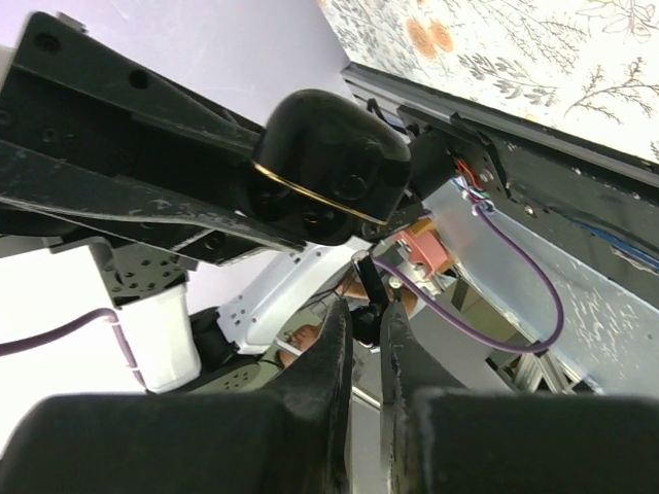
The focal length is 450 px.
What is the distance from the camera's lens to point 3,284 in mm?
731

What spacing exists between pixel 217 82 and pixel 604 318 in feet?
2.008

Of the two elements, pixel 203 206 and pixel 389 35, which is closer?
pixel 203 206

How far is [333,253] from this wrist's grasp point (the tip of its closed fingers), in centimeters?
33.1

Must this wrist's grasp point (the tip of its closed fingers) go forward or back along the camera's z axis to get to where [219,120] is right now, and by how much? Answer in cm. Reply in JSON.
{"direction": "forward", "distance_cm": 2.4}

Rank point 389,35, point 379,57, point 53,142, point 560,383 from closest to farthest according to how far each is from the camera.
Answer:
1. point 53,142
2. point 389,35
3. point 379,57
4. point 560,383

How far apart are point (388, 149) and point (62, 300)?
0.787 meters

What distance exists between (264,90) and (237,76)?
1.75 inches

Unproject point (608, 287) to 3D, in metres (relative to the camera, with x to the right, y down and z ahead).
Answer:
(0.253, 0.037, 0.379)

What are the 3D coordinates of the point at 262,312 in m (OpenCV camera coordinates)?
(-0.072, 0.072, 0.497)

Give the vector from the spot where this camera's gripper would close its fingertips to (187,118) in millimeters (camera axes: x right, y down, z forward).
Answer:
(-67, -69, 26)

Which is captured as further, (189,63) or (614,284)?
(189,63)

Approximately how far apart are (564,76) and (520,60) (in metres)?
0.038

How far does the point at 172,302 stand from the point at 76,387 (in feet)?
2.003

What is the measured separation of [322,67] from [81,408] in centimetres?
75.8

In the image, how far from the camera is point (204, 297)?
32.58 inches

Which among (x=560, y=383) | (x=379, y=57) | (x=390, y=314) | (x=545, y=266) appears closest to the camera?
(x=390, y=314)

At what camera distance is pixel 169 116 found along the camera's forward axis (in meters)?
0.176

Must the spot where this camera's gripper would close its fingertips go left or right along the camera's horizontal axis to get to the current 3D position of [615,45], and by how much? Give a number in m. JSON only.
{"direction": "right", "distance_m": 0.127}

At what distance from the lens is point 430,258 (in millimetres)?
932

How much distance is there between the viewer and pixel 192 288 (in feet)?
2.663

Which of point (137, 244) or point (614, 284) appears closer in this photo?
point (137, 244)

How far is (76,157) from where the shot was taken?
0.192 m

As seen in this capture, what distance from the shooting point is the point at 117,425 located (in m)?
0.033

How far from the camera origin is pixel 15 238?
0.273 meters

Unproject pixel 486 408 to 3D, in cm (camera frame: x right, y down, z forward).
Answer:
(1.1, 1.2, 3.1)

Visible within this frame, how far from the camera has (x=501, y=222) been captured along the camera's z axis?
52.3 cm
